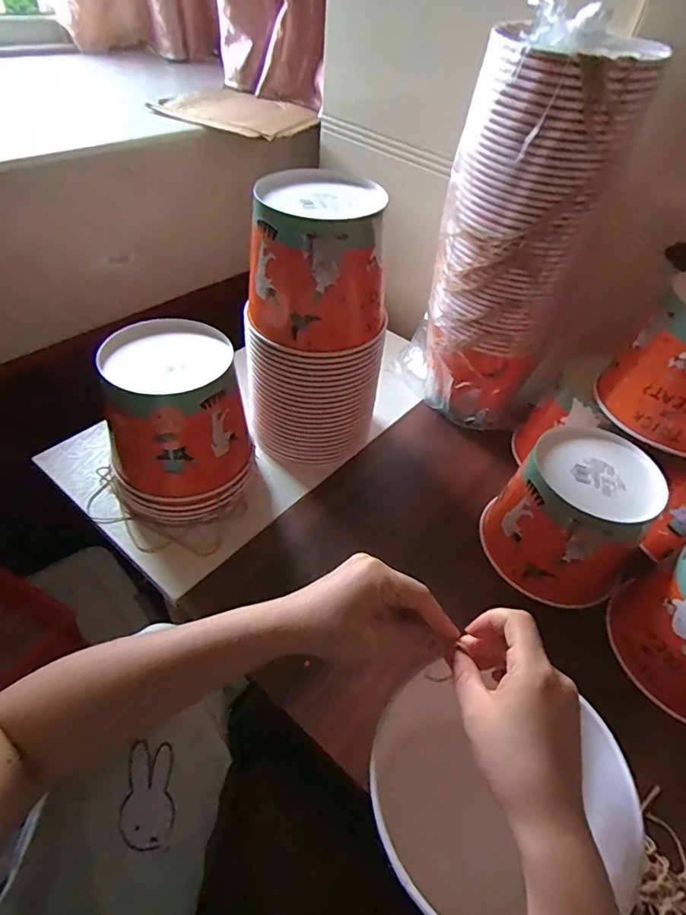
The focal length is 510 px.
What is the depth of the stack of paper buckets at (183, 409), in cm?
54.8
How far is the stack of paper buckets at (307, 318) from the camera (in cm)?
57.8
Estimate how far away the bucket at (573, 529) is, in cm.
54.5
